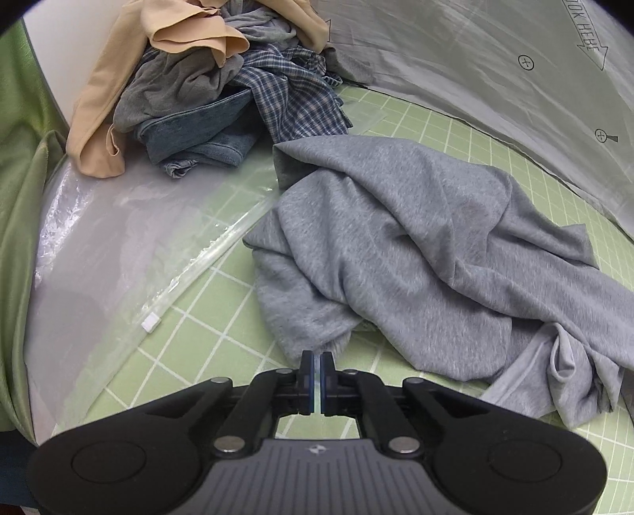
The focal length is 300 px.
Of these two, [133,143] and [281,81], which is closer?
[281,81]

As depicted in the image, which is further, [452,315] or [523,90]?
[523,90]

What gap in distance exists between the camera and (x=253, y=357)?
215 mm

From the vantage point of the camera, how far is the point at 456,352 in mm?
208

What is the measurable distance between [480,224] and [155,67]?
1.324 ft

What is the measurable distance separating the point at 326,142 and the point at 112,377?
27.4cm

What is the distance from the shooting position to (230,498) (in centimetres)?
4.2

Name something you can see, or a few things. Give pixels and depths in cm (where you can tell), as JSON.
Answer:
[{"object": "checked shirt", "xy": [293, 103], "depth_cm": 30.2}, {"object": "green gridded mat", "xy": [222, 321], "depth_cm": 22.7}, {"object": "clear plastic zip bag", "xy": [131, 238]}, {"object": "tan garment", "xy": [119, 79], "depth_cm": 26.8}, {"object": "grey garment", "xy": [416, 238], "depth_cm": 21.6}]

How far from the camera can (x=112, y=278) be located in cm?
23.5

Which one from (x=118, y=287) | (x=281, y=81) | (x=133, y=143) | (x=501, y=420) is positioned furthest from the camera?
(x=133, y=143)

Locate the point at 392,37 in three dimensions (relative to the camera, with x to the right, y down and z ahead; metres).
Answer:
(0.136, -0.440, 0.375)

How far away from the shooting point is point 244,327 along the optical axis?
226 mm

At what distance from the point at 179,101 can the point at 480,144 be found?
444mm

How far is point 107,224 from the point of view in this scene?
26.5 centimetres

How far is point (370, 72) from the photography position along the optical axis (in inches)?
17.06

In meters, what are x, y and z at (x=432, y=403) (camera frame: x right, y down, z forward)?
(0.033, 0.034, 0.076)

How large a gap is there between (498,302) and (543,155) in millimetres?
400

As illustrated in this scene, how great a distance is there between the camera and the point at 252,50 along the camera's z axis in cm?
26.4
